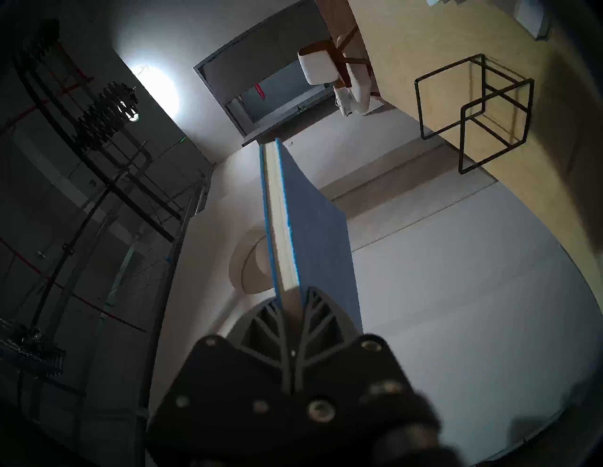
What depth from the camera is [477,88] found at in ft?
1.135

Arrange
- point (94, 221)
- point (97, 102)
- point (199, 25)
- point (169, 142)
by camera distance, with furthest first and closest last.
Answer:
point (169, 142) → point (94, 221) → point (199, 25) → point (97, 102)

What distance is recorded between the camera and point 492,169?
423 mm

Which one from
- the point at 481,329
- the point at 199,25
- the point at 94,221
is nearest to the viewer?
the point at 481,329

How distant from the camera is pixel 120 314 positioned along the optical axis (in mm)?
3196

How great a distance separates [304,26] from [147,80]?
2.641m

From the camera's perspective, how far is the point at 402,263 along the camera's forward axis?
1268 millimetres

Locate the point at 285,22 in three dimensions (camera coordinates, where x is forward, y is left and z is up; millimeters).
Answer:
(2954, 155, 3122)

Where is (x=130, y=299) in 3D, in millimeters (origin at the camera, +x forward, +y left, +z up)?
(3439, 2708, -1121)

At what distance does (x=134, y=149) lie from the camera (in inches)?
194.21

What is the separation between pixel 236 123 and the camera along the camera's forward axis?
4035mm

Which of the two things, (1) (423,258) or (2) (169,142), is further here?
(2) (169,142)

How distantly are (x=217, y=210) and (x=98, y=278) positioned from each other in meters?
2.437

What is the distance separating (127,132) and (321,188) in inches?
204.98

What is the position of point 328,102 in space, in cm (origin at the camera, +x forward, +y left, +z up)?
(345.7, -51.7, 203.8)

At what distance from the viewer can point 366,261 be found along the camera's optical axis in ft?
4.556

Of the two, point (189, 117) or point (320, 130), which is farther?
point (189, 117)

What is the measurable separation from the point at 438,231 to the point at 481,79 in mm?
1107

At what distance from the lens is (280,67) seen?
3415 millimetres

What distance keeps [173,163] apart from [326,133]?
410.5 centimetres

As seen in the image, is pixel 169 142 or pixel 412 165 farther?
pixel 169 142

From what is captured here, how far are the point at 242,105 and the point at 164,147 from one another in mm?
2156

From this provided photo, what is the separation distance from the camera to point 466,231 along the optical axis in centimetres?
118.6
